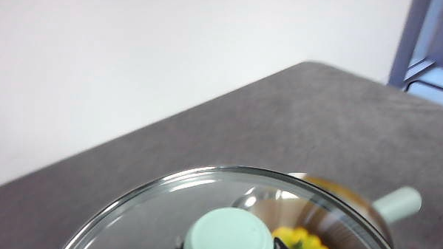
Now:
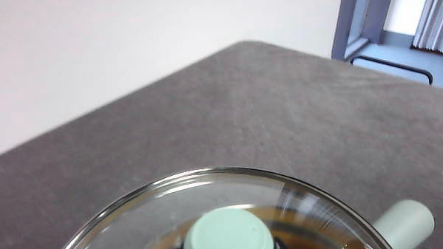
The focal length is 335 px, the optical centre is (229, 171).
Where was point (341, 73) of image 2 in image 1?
[389, 97]
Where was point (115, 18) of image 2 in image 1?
[213, 41]
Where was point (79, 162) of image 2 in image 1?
[178, 145]
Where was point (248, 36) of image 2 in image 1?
[311, 58]
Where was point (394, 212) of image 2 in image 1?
[395, 193]
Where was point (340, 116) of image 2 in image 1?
[381, 132]
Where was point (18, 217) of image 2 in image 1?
[139, 176]
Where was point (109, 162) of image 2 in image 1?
[198, 147]
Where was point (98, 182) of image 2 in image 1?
[191, 160]
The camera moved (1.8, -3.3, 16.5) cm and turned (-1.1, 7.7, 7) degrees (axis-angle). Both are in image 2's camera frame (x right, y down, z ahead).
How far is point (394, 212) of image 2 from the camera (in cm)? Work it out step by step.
Match in image 1: (395, 193)
Lens distortion: small
Corrected for the turn = (395, 193) rotated by (1.1, -7.7, -7) degrees = (343, 169)
Shift in x = 343 - 394 = -51 px
Pixels from centre = 343 - 229 = 114 px
Depth = (focal length * move right - pixels from centre * move ahead) / shift = (335 * 1.8 - 114 * 16.5) / (-51) = (603 - 1881) / (-51) = -1278 / (-51) = 25.1 cm
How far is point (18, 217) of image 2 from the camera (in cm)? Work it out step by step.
Match in image 1: (139, 176)
Lens distortion: small
Corrected for the turn = (139, 176) rotated by (1.1, -7.7, -7) degrees = (90, 184)
Shift in x = 90 - 18 = 72 px
Pixels from centre = 90 - 229 = -139 px
Depth = (focal length * move right - pixels from centre * move ahead) / shift = (335 * 1.8 - (-139) * 16.5) / 72 = (603 - (-2293.5)) / 72 = 2896.5 / 72 = 40.2 cm
